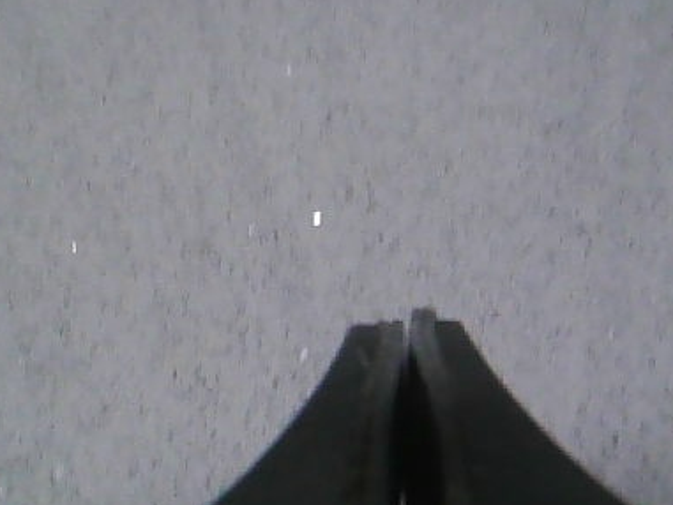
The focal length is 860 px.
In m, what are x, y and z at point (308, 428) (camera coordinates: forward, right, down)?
(0.091, -0.003, 0.018)

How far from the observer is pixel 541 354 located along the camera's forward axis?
39.5cm

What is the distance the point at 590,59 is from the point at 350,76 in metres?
0.14

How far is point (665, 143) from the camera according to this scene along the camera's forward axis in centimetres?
43.8

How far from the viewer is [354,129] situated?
19.04 inches

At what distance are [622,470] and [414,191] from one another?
172 millimetres

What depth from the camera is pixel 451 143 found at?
1.525 ft

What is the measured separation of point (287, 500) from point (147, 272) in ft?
1.30

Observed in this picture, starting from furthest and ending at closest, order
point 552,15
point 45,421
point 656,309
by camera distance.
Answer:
point 552,15, point 45,421, point 656,309

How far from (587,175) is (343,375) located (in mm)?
362

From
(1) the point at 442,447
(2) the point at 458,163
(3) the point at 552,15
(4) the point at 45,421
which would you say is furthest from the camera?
(3) the point at 552,15

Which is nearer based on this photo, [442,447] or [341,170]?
[442,447]

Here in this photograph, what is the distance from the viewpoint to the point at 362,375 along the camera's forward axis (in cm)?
10.4

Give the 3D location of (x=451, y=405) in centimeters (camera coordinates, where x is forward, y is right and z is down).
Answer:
(9.5, 1.2, 1.6)

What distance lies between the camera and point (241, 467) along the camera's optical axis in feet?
1.30

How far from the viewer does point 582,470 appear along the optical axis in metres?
0.08

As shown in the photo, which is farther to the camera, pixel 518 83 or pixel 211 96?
pixel 211 96

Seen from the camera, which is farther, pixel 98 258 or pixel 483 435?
pixel 98 258

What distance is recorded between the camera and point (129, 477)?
40.6 centimetres

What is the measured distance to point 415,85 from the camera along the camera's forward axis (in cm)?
49.1

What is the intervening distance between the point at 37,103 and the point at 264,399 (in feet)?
0.83

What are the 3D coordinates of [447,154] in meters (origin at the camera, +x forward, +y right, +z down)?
(0.462, 0.060, -0.053)

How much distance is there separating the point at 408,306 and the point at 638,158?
0.14 metres
